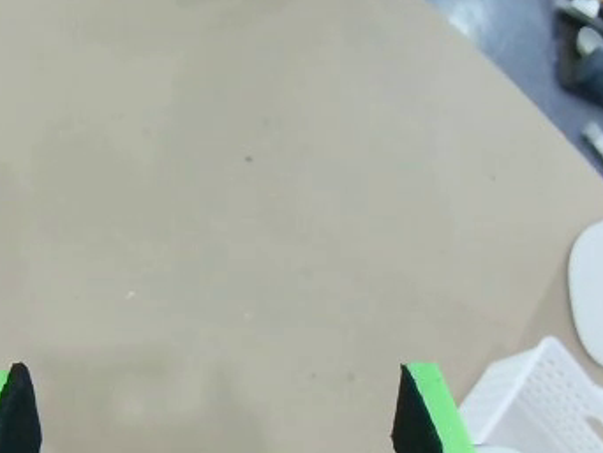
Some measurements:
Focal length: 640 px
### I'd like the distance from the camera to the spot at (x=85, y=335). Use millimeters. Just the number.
393

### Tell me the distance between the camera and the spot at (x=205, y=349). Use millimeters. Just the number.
415

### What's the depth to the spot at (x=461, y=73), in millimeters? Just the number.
539

